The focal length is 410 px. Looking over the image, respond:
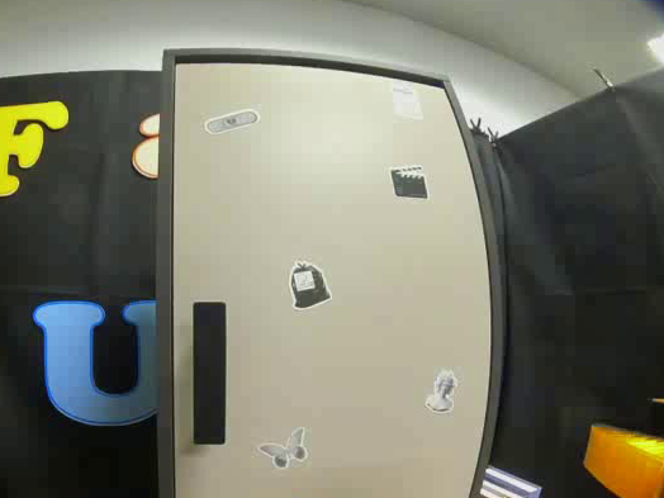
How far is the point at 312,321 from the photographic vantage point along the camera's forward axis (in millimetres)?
387

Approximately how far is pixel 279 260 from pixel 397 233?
134 mm

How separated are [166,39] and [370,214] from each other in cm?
99.6

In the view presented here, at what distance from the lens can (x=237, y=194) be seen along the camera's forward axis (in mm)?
401

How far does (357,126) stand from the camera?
1.527 ft

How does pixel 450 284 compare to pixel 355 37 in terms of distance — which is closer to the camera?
pixel 450 284

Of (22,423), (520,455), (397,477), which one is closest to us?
(397,477)

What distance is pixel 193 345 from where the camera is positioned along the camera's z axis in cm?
35.0

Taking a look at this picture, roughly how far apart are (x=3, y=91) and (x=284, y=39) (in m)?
0.840

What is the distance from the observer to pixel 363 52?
123.5cm

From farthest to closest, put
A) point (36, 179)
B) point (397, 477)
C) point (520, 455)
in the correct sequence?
point (520, 455), point (36, 179), point (397, 477)

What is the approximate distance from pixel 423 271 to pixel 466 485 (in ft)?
0.943

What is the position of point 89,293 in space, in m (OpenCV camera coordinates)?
(-0.491, 0.093, 0.714)

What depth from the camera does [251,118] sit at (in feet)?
1.421

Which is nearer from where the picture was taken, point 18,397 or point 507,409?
point 18,397

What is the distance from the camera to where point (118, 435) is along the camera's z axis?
65.7 centimetres

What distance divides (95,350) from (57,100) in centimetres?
73.5

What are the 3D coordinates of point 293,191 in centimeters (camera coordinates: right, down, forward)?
(-3.7, -6.7, 41.8)

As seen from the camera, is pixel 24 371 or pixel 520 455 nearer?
pixel 24 371

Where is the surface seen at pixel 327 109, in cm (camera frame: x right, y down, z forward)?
(0.7, -18.7, 46.2)

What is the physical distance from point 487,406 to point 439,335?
0.386 feet

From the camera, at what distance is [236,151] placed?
41.5cm

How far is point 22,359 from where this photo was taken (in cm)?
61.8
